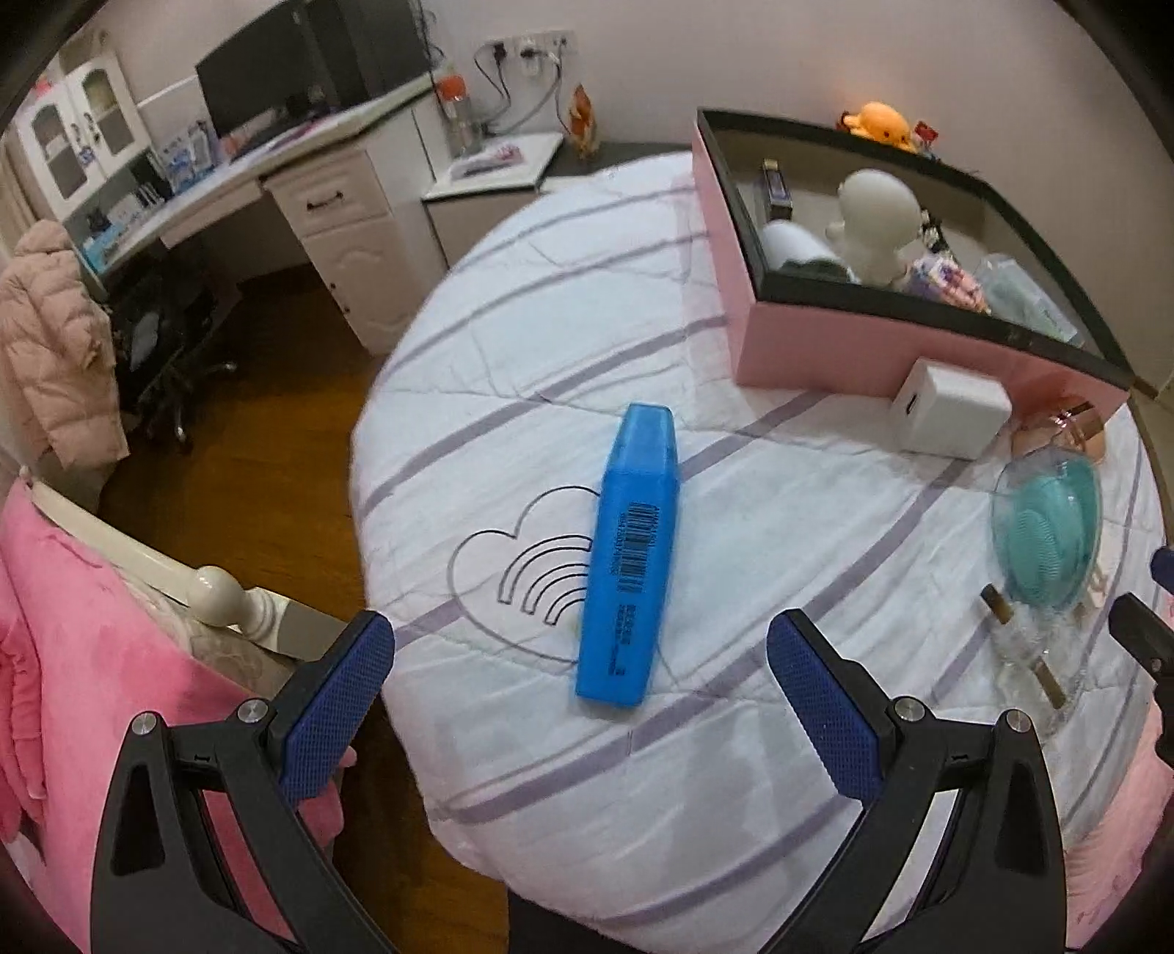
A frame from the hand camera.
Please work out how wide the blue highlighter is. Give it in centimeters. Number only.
2.4
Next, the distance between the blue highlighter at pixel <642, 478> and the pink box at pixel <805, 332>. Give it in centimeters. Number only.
8.7
